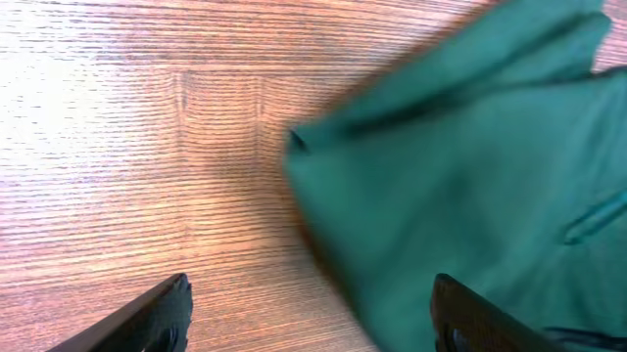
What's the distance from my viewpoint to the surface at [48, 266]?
About 0.146 m
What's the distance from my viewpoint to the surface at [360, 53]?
About 0.164 m
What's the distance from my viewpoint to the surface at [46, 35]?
About 0.123 m
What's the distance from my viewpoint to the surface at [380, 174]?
About 0.188 m
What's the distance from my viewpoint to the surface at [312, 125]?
About 0.167 m
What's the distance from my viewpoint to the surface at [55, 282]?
About 0.148 m
